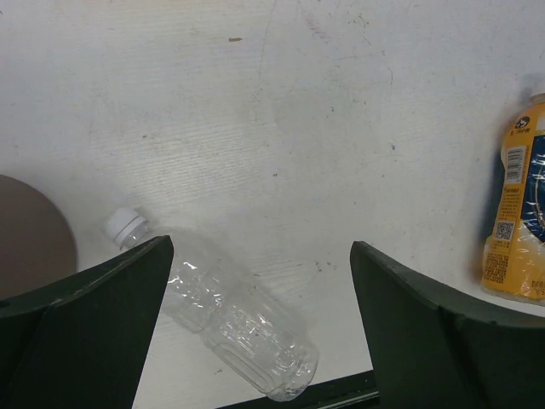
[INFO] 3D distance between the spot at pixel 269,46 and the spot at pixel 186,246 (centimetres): 20.4
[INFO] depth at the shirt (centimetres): No shirt visible
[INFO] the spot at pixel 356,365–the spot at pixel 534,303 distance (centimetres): 17.1
